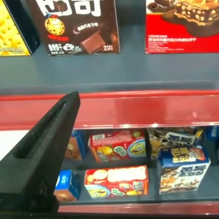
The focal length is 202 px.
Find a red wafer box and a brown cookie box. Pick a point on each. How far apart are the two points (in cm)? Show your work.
Red wafer box: at (190, 24), depth ~ 22.0 cm
Brown cookie box: at (74, 24), depth ~ 22.2 cm
Offset in the image plane ~ 12.8 cm
Depth offset = 22.2 - 22.0 = 0.2 cm
Total distance = sqrt(offset in the image plane**2 + depth offset**2) = sqrt(12.8**2 + 0.2**2) = 12.8 cm
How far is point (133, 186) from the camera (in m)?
0.47
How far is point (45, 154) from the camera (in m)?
0.08
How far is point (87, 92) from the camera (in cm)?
22.2
